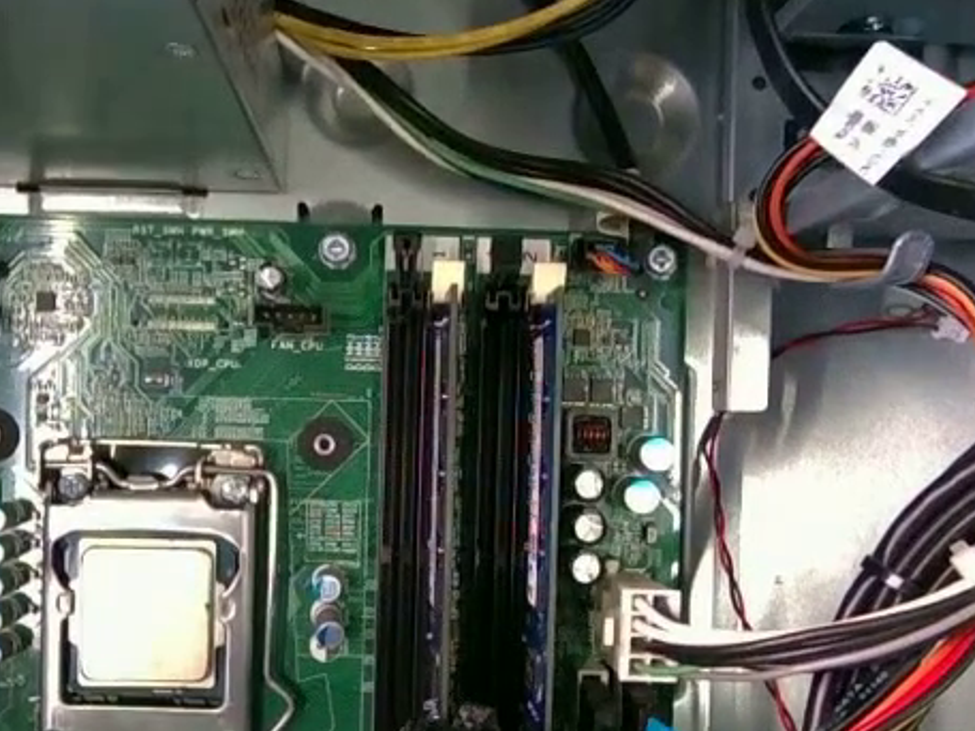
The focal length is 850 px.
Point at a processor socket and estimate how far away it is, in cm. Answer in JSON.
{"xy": [146, 614], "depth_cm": 18.4}
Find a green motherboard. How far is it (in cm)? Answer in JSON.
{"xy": [137, 334], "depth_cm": 19.0}
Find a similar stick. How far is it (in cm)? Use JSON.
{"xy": [539, 526], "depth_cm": 17.2}
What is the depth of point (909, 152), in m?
0.122
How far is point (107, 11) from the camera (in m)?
0.111
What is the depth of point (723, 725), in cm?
20.5
